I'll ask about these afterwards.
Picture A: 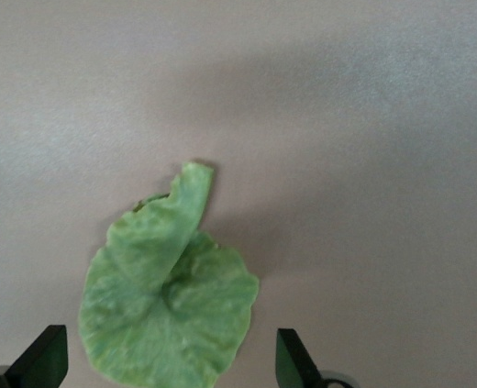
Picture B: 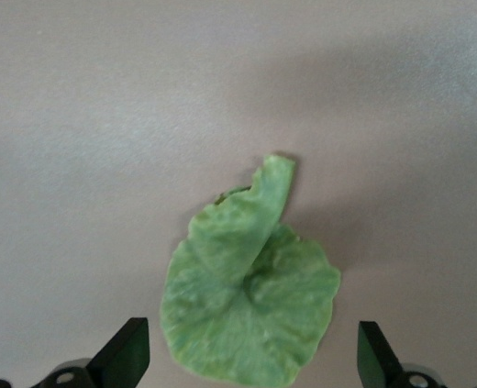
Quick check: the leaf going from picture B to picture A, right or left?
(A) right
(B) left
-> (B) left
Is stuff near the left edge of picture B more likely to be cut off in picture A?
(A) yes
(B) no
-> (A) yes
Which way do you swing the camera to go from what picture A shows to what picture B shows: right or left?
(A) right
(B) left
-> (B) left
